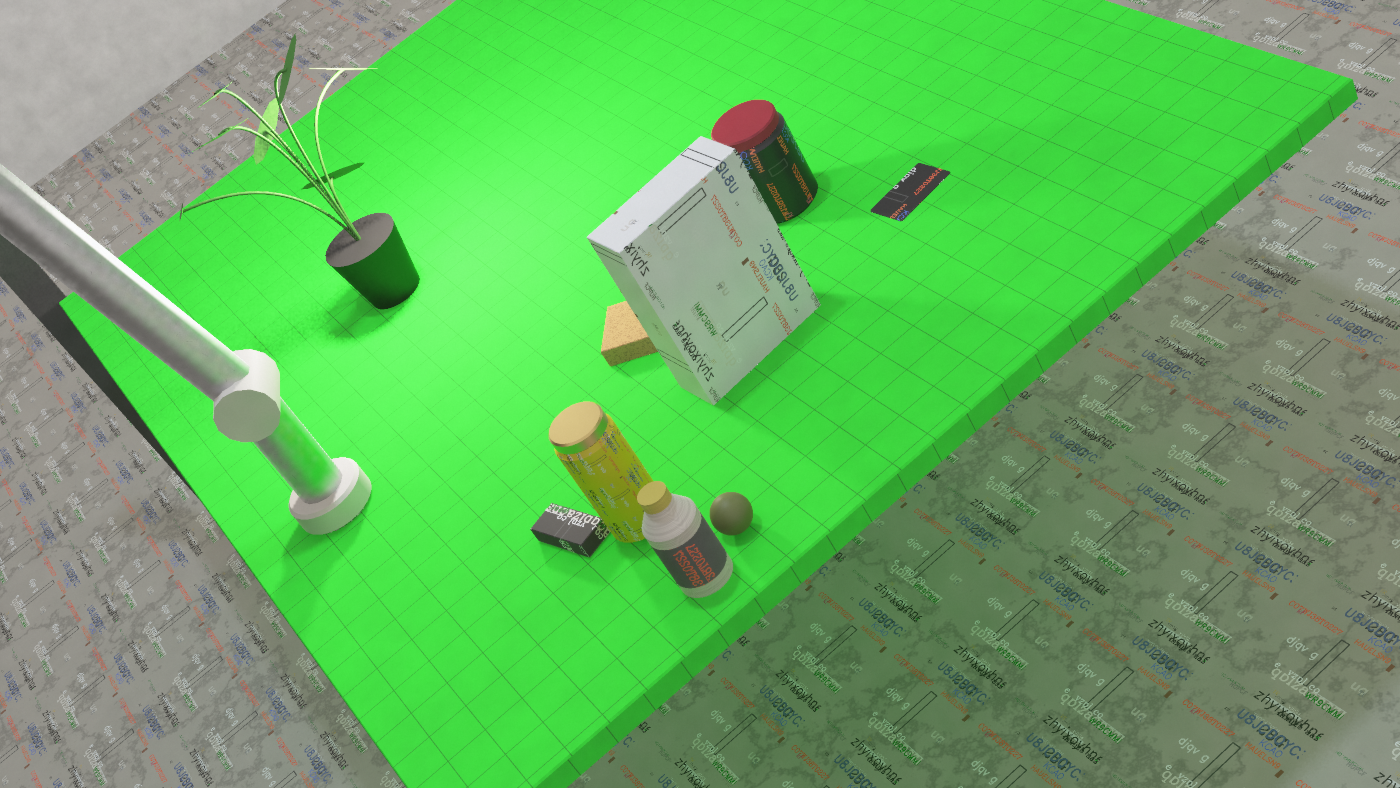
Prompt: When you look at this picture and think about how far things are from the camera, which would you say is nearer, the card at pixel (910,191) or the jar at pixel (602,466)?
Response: The jar

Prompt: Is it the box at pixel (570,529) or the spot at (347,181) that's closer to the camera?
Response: The box at pixel (570,529)

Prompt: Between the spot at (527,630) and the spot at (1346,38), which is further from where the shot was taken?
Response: The spot at (1346,38)

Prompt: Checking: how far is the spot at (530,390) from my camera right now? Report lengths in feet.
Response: 7.3 ft

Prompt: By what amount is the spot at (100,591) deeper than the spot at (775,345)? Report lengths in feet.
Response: 4.6 ft

